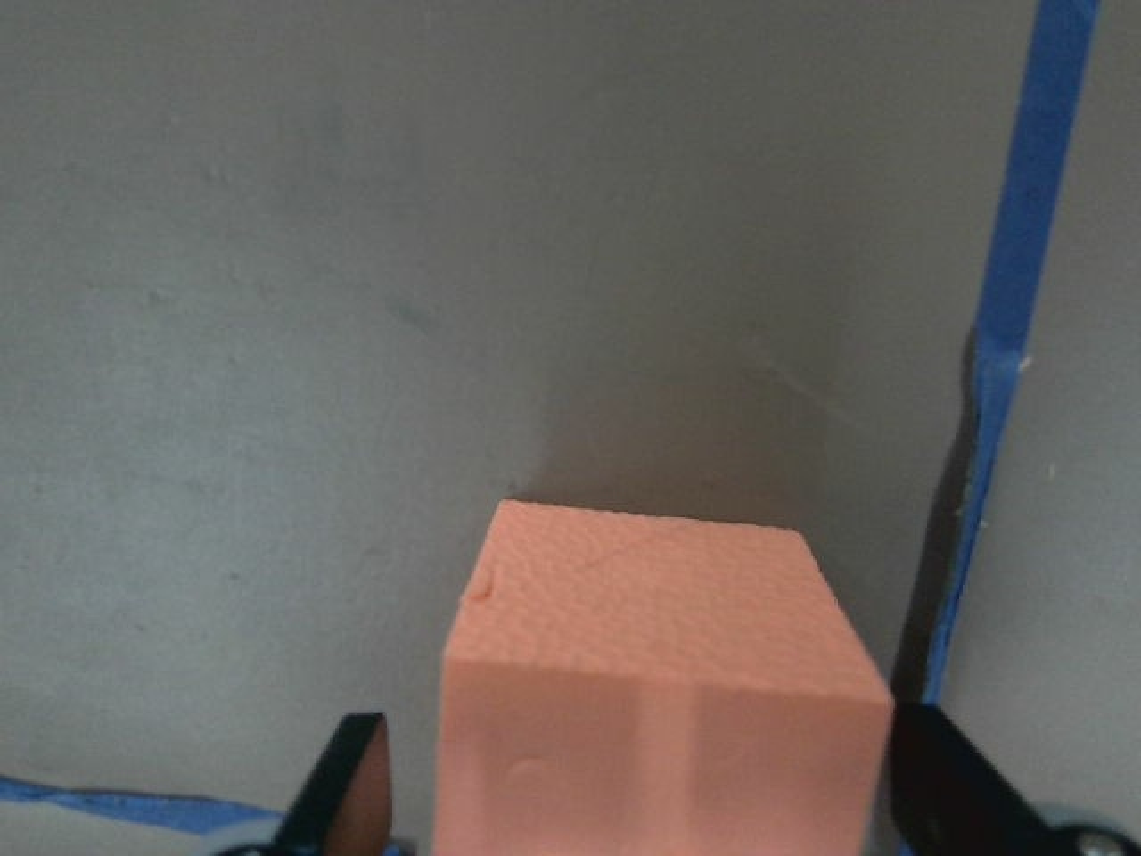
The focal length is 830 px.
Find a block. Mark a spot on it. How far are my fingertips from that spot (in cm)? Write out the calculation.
Where the fingertips would meet: at (635, 728), depth ~ 16.0 cm
Block: at (664, 687), depth ~ 10.3 cm
Forward = object depth - fingertip depth = 10.3 - 16.0 = -5.7 cm
Right of the fingertips ~ -0.1 cm
Down from the fingertips ~ -2.6 cm
Straight-line distance = sqrt(forward**2 + right**2 + down**2) = sqrt((-5.7)**2 + (-0.1)**2 + (-2.6)**2) = 6.3 cm
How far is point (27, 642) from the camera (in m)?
0.177
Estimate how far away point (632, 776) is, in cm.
10.6
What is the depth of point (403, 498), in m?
0.164
